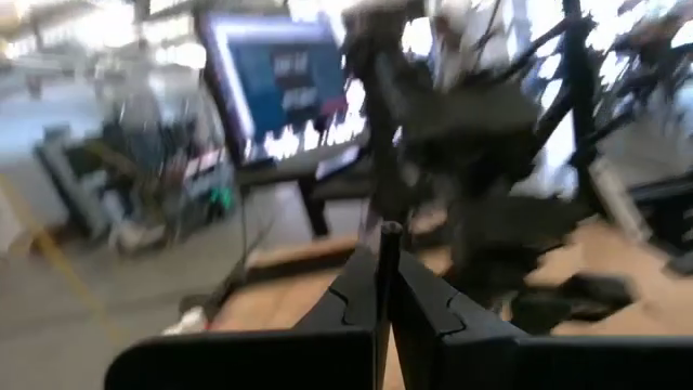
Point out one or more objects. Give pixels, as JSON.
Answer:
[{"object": "thin dark brush", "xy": [386, 234]}]

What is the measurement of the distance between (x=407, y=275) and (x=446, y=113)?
18.5 cm

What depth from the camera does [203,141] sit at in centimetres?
498.6

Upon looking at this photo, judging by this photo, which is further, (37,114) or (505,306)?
(37,114)

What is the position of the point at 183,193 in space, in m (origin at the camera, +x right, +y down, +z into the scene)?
(-2.177, -0.068, 4.585)

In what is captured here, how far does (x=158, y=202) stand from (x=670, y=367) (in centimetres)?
504.0

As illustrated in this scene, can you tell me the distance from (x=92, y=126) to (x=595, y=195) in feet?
18.30

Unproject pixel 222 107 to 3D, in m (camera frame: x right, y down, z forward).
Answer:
(-0.410, -0.293, 1.130)

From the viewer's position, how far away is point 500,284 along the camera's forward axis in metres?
0.24

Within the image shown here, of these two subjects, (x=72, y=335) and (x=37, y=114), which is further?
(x=37, y=114)

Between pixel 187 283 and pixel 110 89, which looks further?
pixel 110 89

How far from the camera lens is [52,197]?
4.53 meters

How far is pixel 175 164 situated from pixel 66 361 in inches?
115.79

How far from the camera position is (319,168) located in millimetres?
1189

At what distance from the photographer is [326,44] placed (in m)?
1.49

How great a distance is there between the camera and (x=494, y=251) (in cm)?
24.1

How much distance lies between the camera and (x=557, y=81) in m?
0.59

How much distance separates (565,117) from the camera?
604mm
